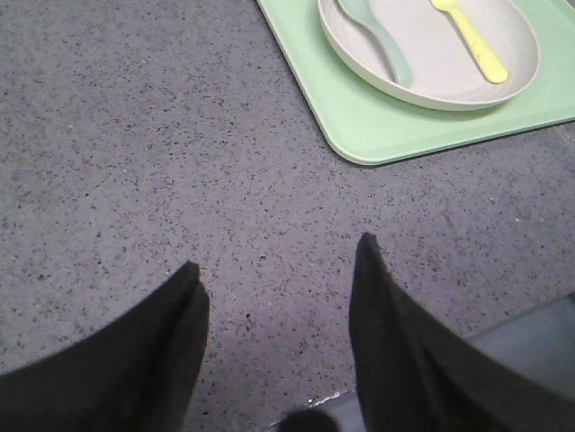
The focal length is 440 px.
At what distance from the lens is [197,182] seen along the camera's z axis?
32.6 centimetres

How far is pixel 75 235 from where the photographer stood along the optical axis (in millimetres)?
291

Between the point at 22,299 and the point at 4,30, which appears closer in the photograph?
the point at 22,299

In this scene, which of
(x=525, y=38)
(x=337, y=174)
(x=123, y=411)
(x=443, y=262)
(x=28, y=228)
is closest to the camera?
(x=123, y=411)

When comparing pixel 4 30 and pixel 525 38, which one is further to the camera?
pixel 525 38

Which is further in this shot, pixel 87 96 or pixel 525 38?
pixel 525 38

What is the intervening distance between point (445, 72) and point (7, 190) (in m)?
0.39

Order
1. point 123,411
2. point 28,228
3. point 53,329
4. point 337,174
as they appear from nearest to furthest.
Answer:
point 123,411 → point 53,329 → point 28,228 → point 337,174

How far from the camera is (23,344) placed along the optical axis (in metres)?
0.26

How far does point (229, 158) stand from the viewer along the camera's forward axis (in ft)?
1.12

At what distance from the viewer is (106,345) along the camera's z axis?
0.259 feet

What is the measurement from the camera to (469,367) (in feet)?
0.25

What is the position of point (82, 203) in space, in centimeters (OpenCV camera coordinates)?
(-13.9, -0.8, 30.3)

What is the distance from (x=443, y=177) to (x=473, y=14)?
237mm

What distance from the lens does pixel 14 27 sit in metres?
0.37

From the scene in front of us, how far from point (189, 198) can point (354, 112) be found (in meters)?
0.16

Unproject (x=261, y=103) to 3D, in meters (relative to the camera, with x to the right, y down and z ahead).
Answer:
(-0.022, -0.096, 0.376)

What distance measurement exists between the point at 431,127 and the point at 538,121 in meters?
0.11

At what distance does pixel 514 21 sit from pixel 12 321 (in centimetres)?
51.8

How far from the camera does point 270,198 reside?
33.1 centimetres

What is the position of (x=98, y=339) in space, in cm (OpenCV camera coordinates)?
(-3.4, 2.2, 8.1)

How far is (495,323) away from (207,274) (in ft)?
0.66

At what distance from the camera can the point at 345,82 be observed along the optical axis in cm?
40.3
